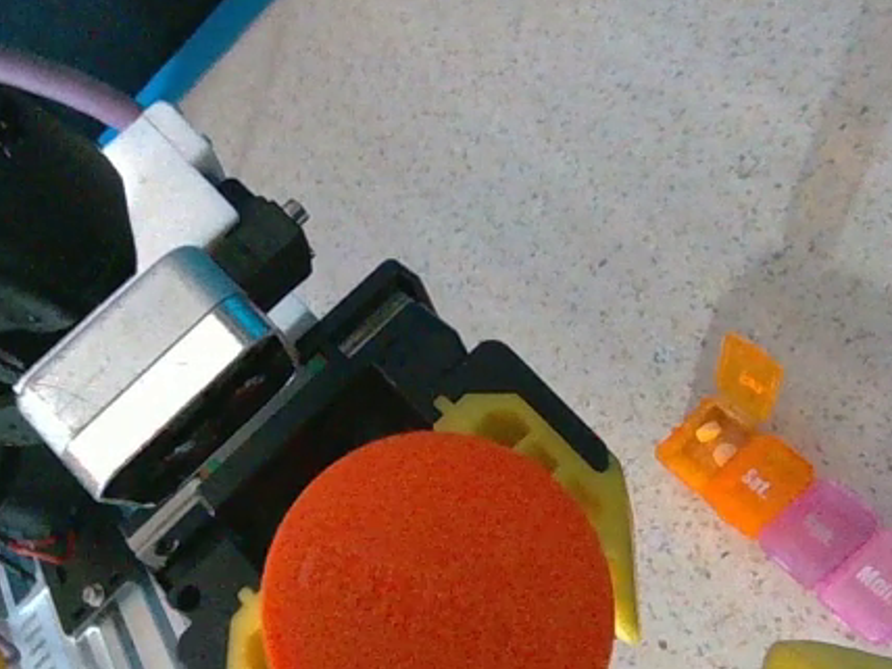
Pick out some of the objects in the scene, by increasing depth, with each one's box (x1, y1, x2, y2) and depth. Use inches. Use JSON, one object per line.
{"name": "pink pill box", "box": [759, 479, 877, 590], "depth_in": 12.6}
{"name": "orange pill box", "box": [656, 333, 815, 538], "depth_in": 14.3}

